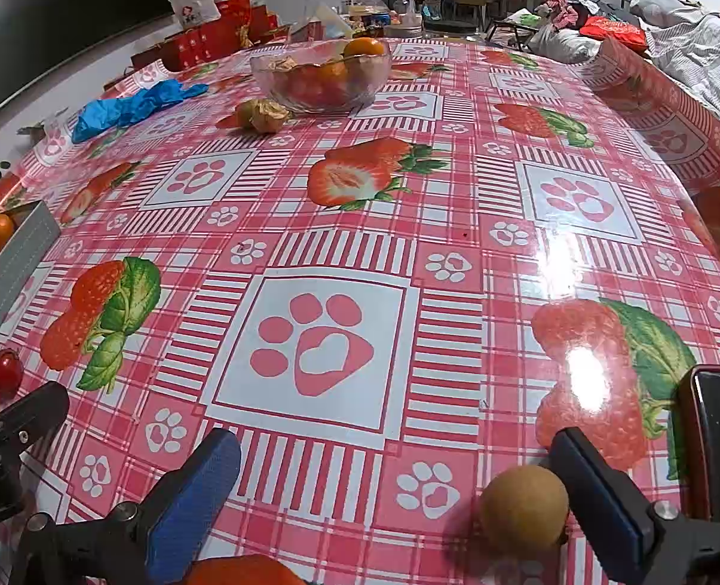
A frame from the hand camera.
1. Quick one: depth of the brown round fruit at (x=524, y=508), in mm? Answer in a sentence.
That's 72 mm.
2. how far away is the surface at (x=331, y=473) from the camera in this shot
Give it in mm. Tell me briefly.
Somewhere near 105 mm.
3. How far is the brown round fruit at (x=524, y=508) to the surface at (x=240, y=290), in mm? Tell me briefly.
Approximately 139 mm.
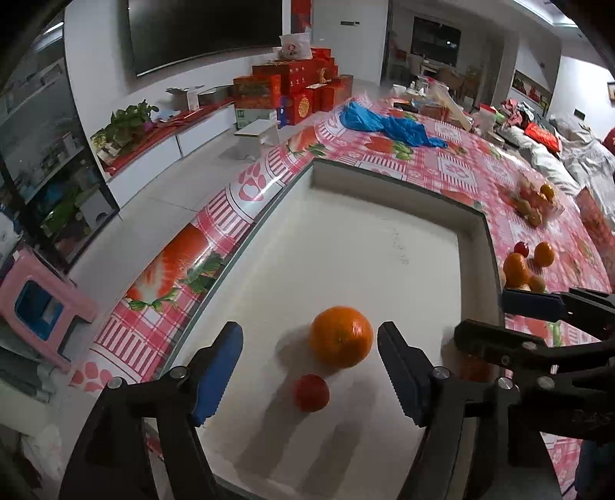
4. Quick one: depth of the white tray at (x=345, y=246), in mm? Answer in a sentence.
That's 215 mm.
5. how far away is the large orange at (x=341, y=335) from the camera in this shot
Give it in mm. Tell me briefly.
Somewhere near 133 mm.
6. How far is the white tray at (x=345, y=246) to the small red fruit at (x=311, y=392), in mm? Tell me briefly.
Approximately 133 mm.
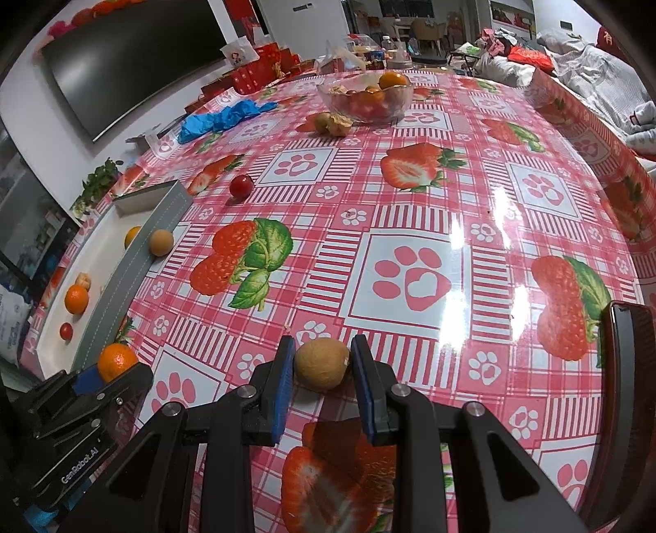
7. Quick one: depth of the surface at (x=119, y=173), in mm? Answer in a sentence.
That's 1223 mm.
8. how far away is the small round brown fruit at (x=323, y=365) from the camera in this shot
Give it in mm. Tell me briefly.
Somewhere near 105 mm.
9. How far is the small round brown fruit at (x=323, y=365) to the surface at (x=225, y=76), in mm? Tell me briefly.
Approximately 2208 mm.
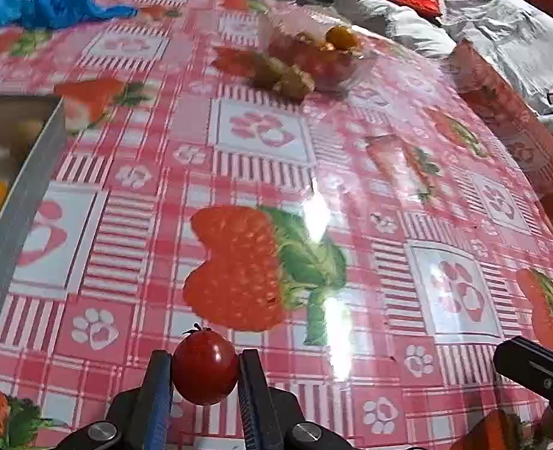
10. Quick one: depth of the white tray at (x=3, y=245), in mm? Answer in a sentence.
That's 120 mm.
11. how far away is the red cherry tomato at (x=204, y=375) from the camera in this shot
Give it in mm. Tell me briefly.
Somewhere near 104 mm.
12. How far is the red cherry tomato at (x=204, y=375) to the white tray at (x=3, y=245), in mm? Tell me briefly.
Approximately 97 mm.
